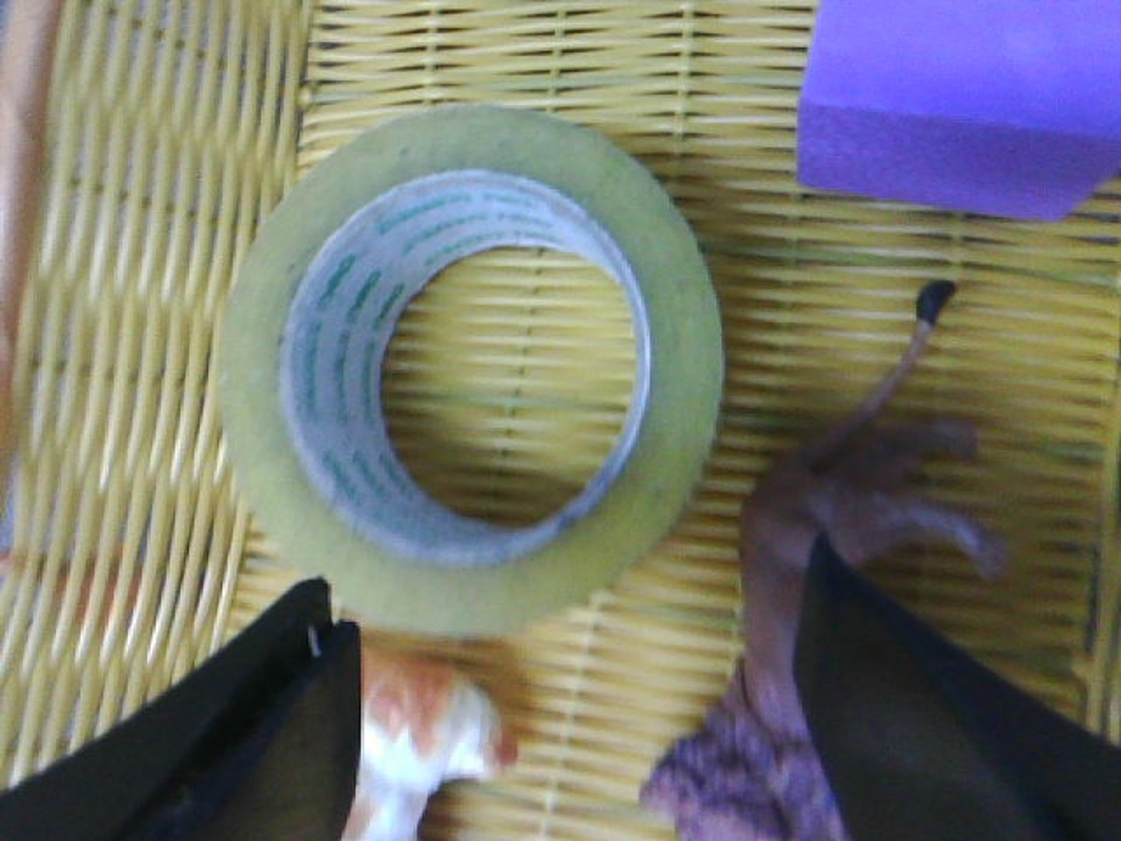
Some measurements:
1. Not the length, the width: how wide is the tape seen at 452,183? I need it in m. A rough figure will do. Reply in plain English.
Width-wise, the tape seen at 452,183 comes in at 0.11 m.
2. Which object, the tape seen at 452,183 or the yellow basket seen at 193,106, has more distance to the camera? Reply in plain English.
For the tape seen at 452,183 versus the yellow basket seen at 193,106, the deeper object is the yellow basket.
